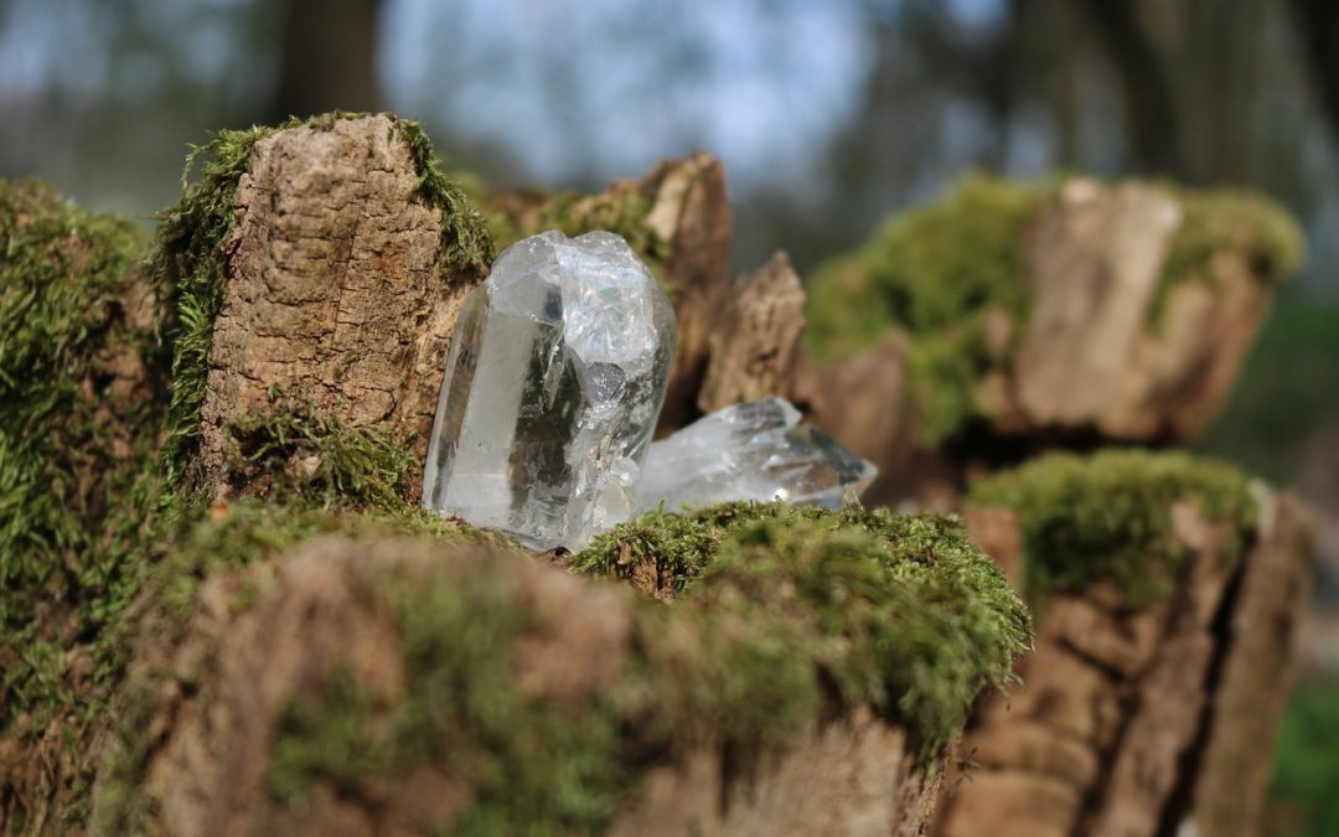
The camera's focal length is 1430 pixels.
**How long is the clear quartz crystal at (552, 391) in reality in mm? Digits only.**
60

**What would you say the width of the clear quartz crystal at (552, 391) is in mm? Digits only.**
41

